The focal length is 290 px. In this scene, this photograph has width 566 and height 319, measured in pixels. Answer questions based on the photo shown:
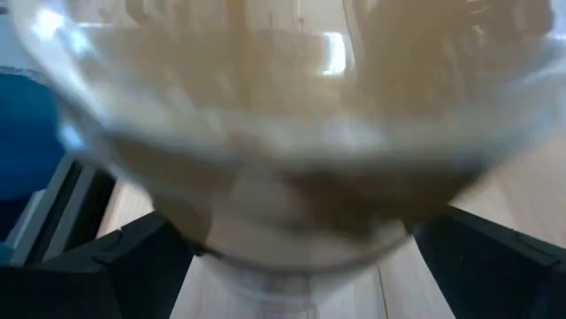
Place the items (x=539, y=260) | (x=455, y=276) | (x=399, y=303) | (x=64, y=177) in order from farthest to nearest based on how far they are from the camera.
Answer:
(x=64, y=177)
(x=399, y=303)
(x=455, y=276)
(x=539, y=260)

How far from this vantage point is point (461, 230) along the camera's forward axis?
0.261 ft

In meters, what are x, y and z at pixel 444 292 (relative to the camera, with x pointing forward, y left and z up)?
(0.088, -0.050, -0.042)

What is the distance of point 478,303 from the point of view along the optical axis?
7.5 cm

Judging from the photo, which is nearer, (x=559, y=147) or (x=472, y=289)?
(x=472, y=289)

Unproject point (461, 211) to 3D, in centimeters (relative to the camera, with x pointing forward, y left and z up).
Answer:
(8.8, -5.6, -1.7)

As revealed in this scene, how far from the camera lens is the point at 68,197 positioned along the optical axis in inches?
5.18

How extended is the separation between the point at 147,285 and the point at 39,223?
9.0 cm

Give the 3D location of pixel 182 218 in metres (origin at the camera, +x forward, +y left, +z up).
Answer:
(0.088, 0.030, -0.019)

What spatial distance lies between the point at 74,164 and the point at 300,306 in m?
0.126

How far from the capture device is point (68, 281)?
0.048 meters

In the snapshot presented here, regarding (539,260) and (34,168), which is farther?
(34,168)

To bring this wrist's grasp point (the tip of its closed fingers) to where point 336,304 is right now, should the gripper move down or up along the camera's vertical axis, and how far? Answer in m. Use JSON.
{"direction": "down", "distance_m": 0.039}

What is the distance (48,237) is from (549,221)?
0.737 ft

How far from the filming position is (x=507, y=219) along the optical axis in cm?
13.3

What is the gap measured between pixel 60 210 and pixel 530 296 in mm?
167

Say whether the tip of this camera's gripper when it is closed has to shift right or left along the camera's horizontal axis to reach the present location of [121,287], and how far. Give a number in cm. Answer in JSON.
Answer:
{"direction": "left", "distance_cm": 4.5}

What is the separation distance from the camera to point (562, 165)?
0.492ft

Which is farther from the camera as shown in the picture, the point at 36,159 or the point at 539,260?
the point at 36,159

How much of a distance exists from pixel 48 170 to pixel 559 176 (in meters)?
0.617

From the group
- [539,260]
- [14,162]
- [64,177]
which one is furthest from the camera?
[14,162]

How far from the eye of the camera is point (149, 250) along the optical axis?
0.071 m

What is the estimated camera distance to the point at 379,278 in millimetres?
118

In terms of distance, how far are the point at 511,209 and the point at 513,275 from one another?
9.1 cm

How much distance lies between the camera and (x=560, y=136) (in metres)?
0.162

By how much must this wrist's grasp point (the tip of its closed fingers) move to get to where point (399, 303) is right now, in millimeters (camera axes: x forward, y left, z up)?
(4, -36, -39)

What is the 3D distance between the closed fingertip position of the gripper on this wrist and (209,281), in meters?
0.051
